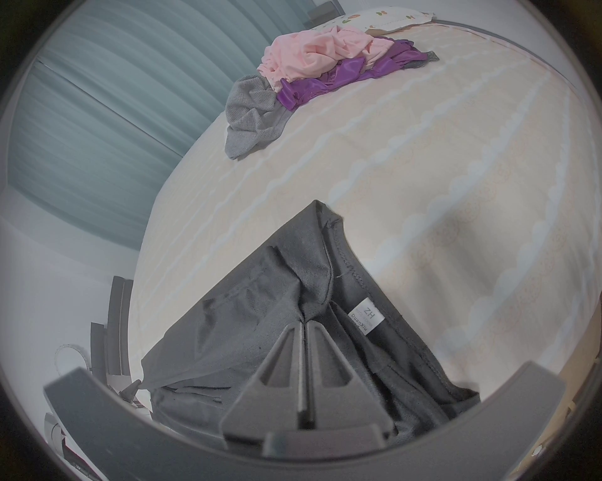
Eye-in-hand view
<question>What's the distance to the point at x=266, y=120 from the camera position? Report lengths in cm.</question>
<answer>25.4</answer>
<question>How far into the scene is the point at x=215, y=320, counting from the camera? Report lengths in cm.</question>
<answer>17.7</answer>
<question>How far back from the lens is the point at x=394, y=334? Report lengths in cm.</question>
<answer>8.8</answer>
<question>Between the point at x=332, y=224 and the point at x=322, y=288, how far is it? Report lengths in cm.</question>
<answer>5.7</answer>
<question>Need to know if the point at x=285, y=165 is further from the camera than the point at x=253, y=160. Write 1 for yes and 0 for no.</question>
<answer>0</answer>
